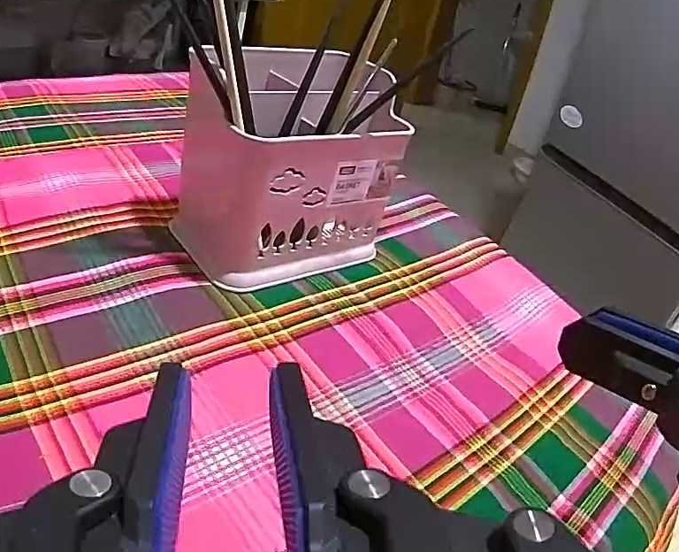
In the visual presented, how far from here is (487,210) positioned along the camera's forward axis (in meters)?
2.410

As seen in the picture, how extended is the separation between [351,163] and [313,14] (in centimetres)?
151.5

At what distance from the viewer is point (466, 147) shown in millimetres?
3064

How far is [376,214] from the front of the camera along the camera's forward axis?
1.372 feet

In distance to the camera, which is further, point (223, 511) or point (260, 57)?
point (260, 57)

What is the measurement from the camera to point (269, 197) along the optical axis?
332mm

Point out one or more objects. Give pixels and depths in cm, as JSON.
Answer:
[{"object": "grey fridge", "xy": [675, 89], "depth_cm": 94.1}, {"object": "pink plastic utensil basket", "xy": [293, 187], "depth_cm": 34.1}]

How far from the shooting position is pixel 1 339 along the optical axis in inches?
10.29

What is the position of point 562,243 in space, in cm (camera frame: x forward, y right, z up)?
(122.6, 53.9, 6.8)

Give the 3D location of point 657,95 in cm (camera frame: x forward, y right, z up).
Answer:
(97.6, 70.1, 36.1)

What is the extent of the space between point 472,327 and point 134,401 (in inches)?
9.95

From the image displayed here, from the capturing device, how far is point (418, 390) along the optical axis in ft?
1.099

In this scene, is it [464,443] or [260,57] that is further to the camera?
[260,57]

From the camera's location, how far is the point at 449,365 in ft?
1.192

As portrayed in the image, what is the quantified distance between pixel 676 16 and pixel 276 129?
102.5 cm

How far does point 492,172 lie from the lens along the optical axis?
2.829m

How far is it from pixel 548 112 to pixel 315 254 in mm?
2978

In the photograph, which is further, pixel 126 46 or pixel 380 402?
pixel 126 46
